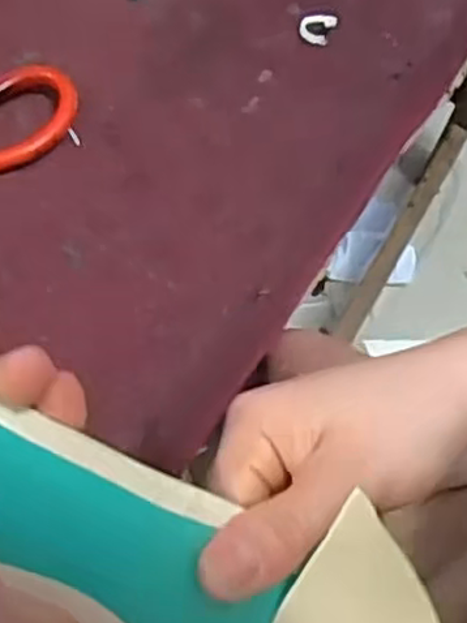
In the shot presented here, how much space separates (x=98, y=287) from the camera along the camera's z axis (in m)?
0.39

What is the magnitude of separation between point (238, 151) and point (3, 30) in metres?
0.15

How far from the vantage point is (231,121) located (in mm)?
459

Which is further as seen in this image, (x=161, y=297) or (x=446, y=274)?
(x=446, y=274)

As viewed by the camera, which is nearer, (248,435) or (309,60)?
(248,435)

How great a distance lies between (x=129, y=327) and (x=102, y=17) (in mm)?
207

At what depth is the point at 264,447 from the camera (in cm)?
27.7

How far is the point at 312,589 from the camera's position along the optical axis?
26.1cm

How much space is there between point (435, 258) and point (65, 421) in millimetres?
1105

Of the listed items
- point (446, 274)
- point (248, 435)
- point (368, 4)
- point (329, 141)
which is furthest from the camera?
point (446, 274)

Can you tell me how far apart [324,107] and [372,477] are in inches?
10.45

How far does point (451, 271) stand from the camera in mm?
1287

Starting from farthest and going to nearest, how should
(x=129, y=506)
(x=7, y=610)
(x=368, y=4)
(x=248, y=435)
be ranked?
(x=368, y=4) > (x=248, y=435) > (x=129, y=506) > (x=7, y=610)

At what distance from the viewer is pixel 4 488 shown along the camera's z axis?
0.743 ft

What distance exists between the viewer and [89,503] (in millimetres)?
239

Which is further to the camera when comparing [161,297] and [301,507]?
[161,297]

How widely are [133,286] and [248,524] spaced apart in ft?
0.55

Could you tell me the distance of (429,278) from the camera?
4.145 feet

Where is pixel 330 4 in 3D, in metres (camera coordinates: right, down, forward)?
(0.054, -0.176, 0.511)

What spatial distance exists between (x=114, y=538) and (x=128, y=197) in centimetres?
22.6

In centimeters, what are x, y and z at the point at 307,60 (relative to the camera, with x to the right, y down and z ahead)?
(3.9, -13.8, 48.9)

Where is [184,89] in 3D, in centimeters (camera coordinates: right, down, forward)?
(-2.8, -12.0, 46.8)

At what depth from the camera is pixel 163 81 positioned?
470 millimetres
